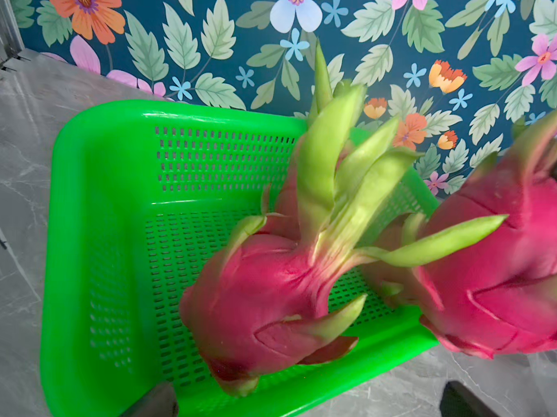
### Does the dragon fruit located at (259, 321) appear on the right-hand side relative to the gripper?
no

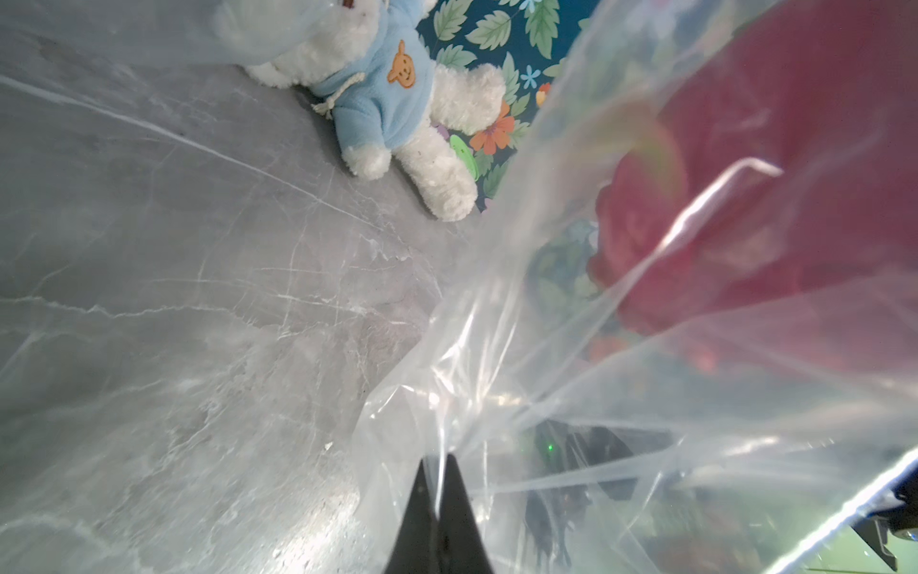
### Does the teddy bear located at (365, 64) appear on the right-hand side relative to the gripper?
no

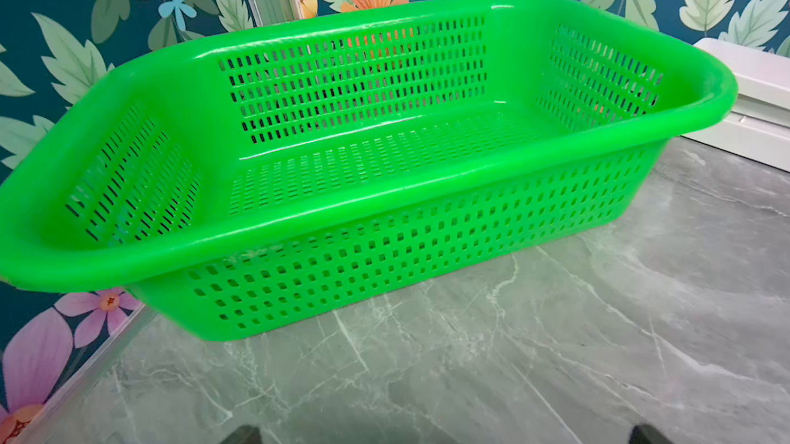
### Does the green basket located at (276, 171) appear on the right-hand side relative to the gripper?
no

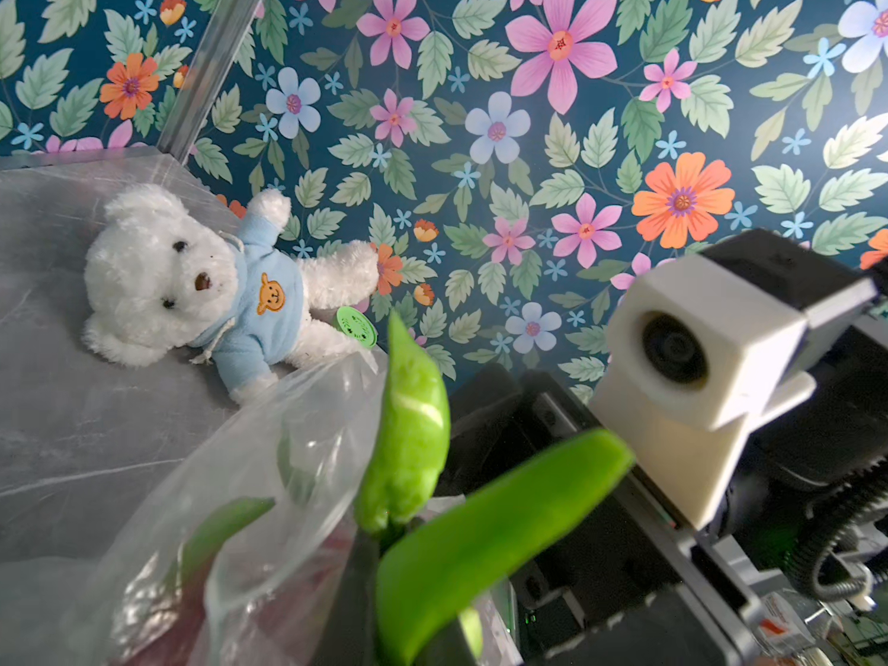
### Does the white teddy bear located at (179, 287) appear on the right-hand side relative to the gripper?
no

